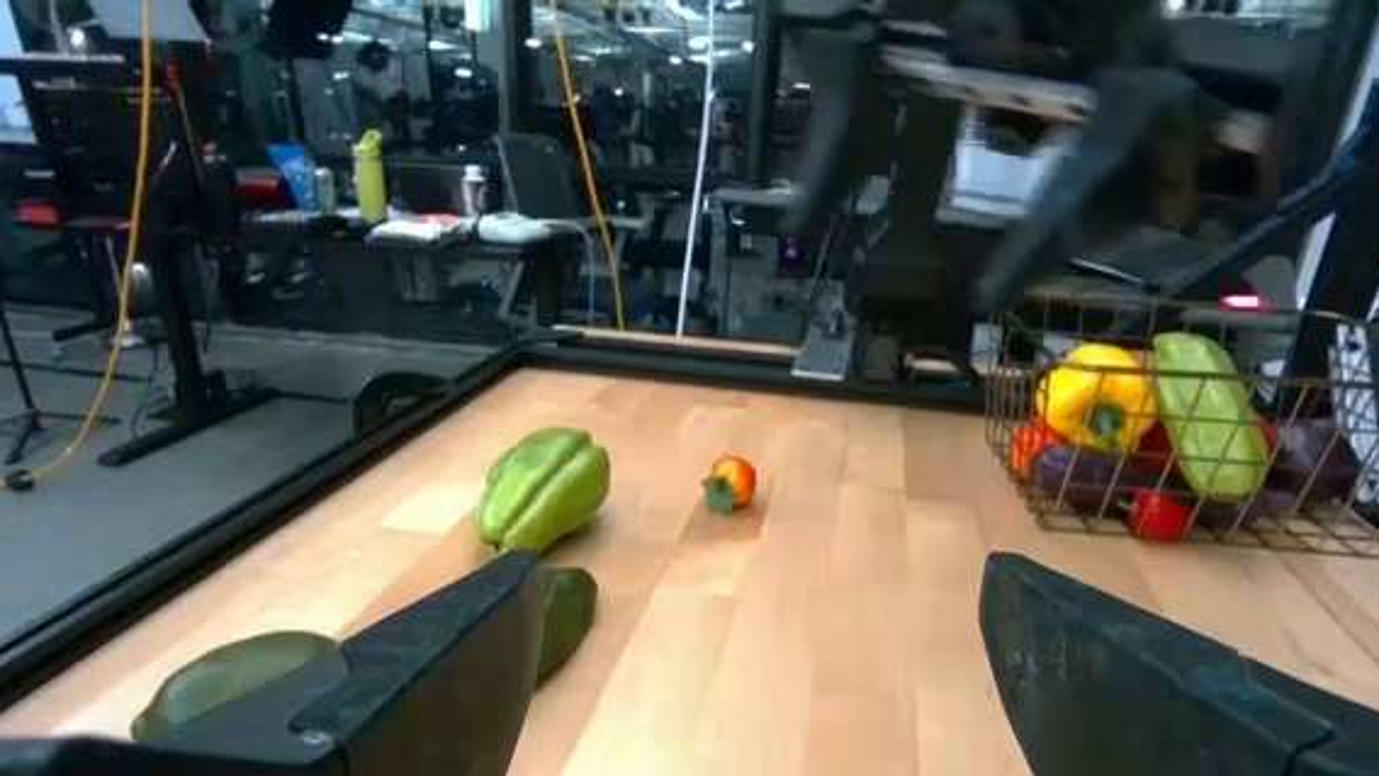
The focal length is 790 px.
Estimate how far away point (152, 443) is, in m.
2.639
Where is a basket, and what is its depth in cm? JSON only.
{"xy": [1355, 473], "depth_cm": 53.1}
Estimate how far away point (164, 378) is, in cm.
320.1
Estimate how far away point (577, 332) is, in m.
0.884
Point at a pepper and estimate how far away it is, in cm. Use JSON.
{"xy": [1095, 402], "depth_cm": 55.9}
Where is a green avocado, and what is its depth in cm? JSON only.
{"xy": [237, 667], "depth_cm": 30.2}
